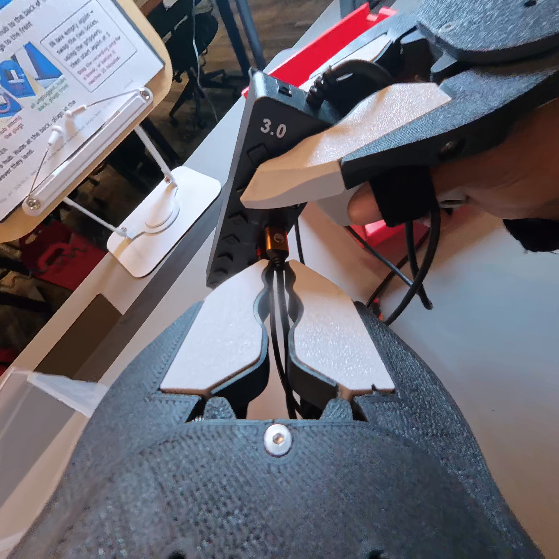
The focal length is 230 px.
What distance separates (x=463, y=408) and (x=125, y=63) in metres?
0.53

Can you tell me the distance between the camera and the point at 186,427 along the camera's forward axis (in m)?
0.05

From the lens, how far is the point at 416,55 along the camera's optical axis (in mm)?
105

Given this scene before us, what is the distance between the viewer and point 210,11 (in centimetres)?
165.9

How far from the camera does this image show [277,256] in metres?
0.14

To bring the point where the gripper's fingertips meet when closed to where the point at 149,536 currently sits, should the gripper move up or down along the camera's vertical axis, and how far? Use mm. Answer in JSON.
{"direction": "down", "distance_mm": 51}

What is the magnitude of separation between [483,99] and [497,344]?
22.8 centimetres

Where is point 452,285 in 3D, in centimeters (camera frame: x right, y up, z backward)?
(18.2, -0.7, -24.8)

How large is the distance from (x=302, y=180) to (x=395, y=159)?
3.6cm

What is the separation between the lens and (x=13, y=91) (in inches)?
9.87

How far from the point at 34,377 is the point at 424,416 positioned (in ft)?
1.16

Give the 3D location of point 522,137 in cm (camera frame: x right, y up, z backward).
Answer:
(9.3, 5.4, -9.0)

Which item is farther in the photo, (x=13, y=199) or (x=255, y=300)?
(x=13, y=199)

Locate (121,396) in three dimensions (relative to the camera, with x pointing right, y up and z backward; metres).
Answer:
(-0.041, -0.031, -0.061)

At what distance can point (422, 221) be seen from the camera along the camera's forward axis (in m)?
0.15

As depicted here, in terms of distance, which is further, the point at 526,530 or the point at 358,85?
the point at 526,530

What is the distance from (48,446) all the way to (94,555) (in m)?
0.44

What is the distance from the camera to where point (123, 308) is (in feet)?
1.26

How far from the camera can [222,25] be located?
288.1 centimetres

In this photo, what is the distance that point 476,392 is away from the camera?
0.677ft

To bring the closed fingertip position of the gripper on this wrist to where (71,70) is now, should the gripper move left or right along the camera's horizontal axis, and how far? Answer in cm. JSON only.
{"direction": "left", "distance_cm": 24.0}

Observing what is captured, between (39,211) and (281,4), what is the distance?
369.0 cm

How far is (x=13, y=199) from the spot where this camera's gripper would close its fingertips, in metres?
0.34

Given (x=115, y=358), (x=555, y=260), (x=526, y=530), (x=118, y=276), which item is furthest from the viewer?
(x=118, y=276)

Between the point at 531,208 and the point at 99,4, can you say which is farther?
the point at 99,4

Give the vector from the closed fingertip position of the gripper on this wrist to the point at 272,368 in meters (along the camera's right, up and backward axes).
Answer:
(-0.008, -0.112, -0.127)

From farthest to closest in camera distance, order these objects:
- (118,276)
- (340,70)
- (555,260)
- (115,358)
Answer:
(118,276) → (115,358) → (555,260) → (340,70)
